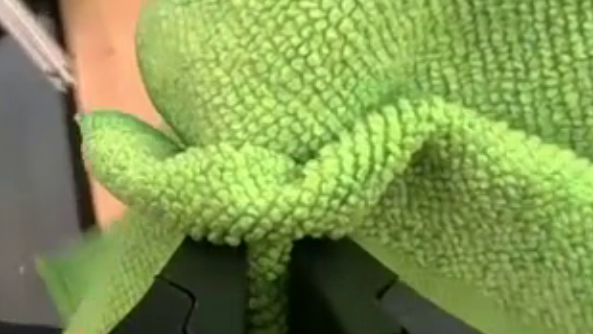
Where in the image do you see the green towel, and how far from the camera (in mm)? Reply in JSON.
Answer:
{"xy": [246, 227], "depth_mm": 87}

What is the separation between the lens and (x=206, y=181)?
3.38 inches

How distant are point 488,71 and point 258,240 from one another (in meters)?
0.04

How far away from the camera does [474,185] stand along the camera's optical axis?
0.318 feet

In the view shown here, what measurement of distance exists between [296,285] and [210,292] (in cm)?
1.6

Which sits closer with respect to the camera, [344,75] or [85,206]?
[344,75]

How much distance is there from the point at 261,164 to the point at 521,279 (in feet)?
0.16

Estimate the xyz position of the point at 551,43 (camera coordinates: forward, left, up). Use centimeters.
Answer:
(9.6, -3.7, 1.8)

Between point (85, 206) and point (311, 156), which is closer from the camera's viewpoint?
point (311, 156)

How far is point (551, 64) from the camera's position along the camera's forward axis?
3.82 inches

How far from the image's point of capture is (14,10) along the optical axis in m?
0.50

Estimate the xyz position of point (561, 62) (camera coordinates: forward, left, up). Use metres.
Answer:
(0.097, -0.039, 0.016)

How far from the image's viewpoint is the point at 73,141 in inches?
20.20

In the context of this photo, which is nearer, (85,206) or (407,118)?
(407,118)

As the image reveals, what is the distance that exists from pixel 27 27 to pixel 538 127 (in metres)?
0.50

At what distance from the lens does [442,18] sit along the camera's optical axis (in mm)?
94

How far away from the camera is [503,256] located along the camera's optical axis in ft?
0.34

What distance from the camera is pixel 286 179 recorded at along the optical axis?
0.09m
